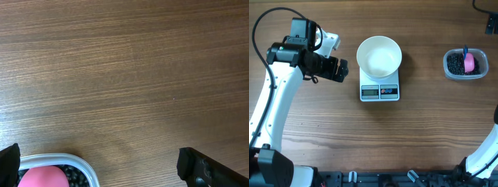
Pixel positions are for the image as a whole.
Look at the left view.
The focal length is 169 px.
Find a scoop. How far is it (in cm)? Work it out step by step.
Location: (43, 178)
Endpoints: (23, 176), (65, 176)
Size in pixels = 65 - 23 = 42 px
Physical size ≈ 5.2 cm
Distance from the camera = focal length · physical size / size in pixels = 169 · 5.2 / 42 = 20.9 cm
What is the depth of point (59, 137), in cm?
26.9
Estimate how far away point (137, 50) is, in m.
0.282
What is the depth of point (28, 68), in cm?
27.6
